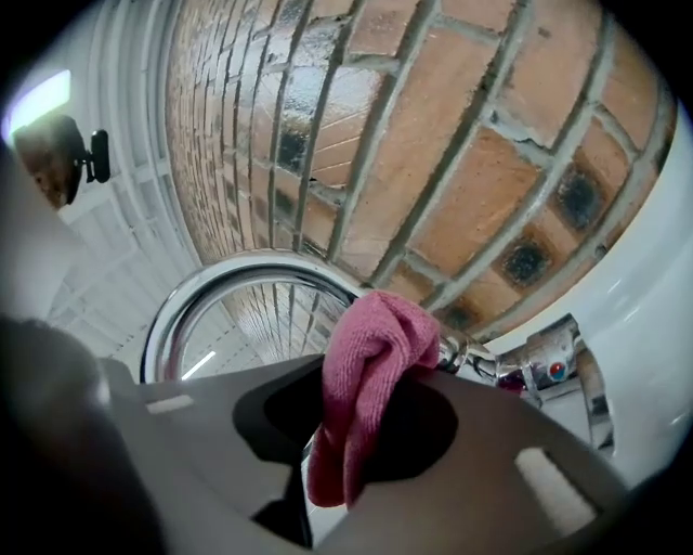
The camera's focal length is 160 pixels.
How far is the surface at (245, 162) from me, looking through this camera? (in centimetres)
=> Roughly 20.4 cm.
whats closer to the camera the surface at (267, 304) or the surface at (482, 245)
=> Going with the surface at (482, 245).
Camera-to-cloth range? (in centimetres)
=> The depth is 6.9 cm.
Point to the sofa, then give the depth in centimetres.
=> I can't answer that: there isn't a sofa in the photo.
